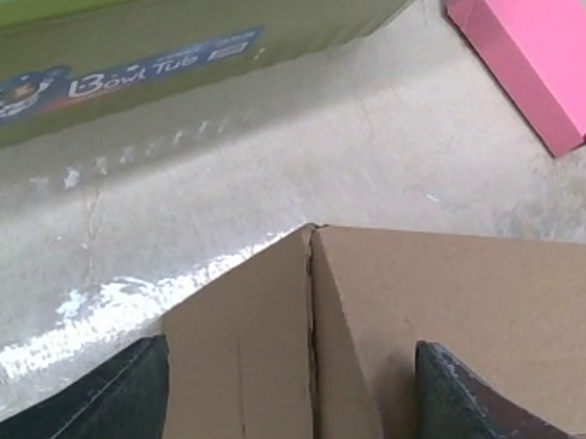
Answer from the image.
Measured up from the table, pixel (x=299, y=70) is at 0.0 cm.
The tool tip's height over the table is 19.1 cm.
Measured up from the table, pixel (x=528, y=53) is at 2.6 cm.
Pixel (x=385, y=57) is 0.0 cm above the table.
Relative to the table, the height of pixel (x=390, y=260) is 18.4 cm.
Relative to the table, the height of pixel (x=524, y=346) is 19.2 cm.
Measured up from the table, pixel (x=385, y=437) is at 19.8 cm.
